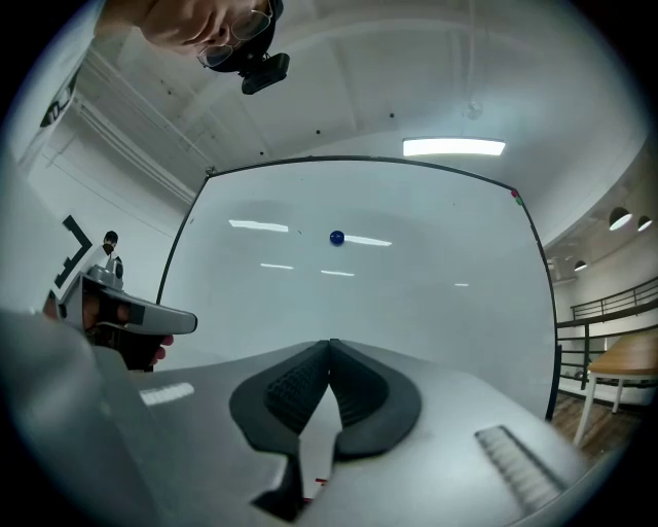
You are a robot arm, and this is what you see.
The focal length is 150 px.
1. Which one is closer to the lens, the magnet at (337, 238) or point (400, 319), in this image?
point (400, 319)
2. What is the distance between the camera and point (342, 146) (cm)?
195
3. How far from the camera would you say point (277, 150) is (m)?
2.19
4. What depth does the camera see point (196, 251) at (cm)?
34
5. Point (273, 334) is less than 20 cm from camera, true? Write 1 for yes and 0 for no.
0
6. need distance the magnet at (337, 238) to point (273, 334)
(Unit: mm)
222
